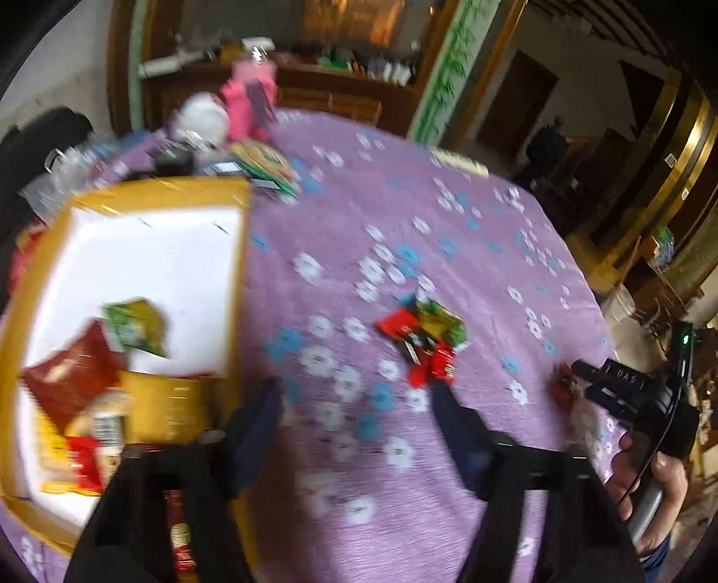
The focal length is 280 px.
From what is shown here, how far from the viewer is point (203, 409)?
0.391ft

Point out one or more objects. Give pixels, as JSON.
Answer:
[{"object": "yellow-rimmed white tray", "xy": [244, 268]}, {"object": "pink-covered bottle", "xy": [248, 106]}]

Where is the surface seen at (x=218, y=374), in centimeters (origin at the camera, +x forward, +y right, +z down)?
(17.1, -9.4, 4.5)

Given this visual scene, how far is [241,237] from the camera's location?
0.639 feet

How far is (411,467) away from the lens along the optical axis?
17.0 centimetres

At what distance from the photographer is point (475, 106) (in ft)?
2.812

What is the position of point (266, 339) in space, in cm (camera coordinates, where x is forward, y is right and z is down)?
(19.5, -6.5, 2.2)

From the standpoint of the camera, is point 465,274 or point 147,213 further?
point 465,274

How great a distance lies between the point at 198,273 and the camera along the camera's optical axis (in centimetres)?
20.9

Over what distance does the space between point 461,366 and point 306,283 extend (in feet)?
0.514

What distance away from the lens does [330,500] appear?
14.2 centimetres

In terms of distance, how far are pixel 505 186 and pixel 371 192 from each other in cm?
40.9

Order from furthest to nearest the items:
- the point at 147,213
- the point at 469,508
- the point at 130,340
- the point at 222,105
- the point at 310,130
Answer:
the point at 310,130 → the point at 222,105 → the point at 147,213 → the point at 469,508 → the point at 130,340

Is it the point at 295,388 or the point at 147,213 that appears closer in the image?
the point at 295,388

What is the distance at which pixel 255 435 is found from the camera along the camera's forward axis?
7.7 centimetres

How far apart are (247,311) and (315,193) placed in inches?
7.64

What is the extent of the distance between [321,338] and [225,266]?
0.348 feet

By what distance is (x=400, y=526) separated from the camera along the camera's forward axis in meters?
0.140
